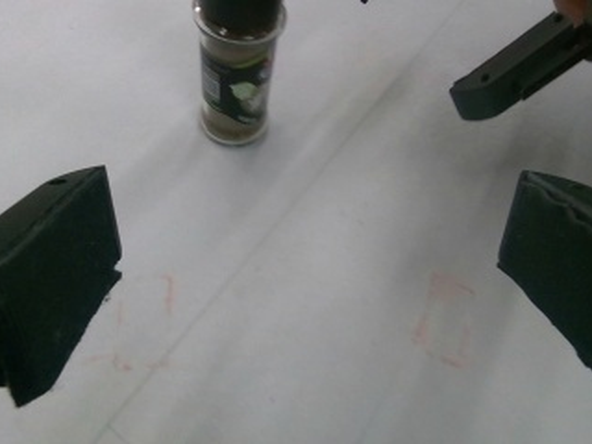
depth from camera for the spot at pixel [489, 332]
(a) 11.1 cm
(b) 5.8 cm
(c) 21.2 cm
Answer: c
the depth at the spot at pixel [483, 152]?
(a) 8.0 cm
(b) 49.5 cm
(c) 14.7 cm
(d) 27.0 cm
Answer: d
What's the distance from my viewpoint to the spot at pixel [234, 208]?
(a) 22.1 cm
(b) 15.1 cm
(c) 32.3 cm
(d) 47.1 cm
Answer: a
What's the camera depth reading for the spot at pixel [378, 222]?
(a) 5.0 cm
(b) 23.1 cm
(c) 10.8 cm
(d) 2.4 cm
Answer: b
